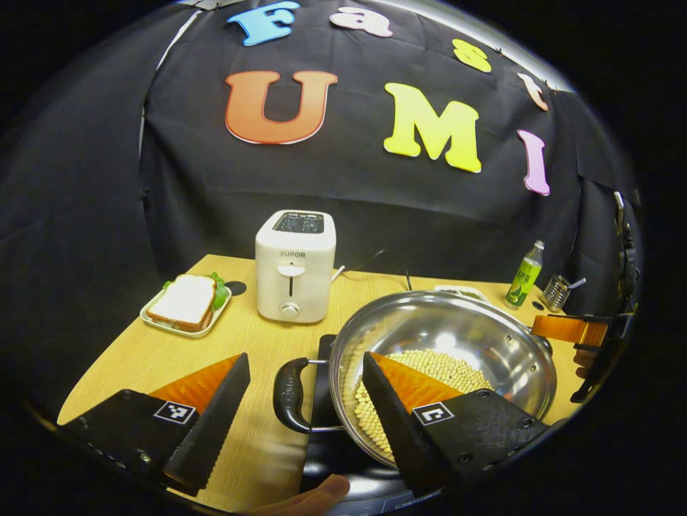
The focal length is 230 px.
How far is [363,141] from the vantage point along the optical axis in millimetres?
554

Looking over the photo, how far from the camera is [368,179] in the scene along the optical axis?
59.3 centimetres

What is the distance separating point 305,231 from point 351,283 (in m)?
0.225

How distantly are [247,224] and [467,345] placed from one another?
58.4 cm

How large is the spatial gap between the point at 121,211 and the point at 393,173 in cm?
77.3

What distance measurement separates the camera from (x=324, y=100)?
1.606 feet

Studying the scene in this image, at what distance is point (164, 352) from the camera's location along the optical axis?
222mm

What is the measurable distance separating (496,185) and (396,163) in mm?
388

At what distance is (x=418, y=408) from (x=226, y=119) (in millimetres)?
709

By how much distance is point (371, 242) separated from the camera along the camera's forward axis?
2.146 ft

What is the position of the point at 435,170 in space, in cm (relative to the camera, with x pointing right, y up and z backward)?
(28.6, 29.7, -60.9)

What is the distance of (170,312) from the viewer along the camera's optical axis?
26.6cm

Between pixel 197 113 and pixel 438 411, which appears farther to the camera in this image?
pixel 197 113

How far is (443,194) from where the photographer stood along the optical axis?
636mm

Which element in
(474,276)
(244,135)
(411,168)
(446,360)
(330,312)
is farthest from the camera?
(474,276)

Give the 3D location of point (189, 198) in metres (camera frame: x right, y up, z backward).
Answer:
(-0.418, 0.191, -0.509)

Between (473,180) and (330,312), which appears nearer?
(330,312)

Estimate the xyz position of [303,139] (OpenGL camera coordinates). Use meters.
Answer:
(-0.094, 0.355, -0.522)

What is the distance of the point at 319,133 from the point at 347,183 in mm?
174

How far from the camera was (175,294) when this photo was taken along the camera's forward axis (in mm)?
301

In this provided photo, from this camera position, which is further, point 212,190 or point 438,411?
point 212,190

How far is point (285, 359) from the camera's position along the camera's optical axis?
280 millimetres

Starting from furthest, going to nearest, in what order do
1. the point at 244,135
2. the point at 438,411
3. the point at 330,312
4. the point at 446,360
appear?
the point at 244,135 → the point at 330,312 → the point at 446,360 → the point at 438,411
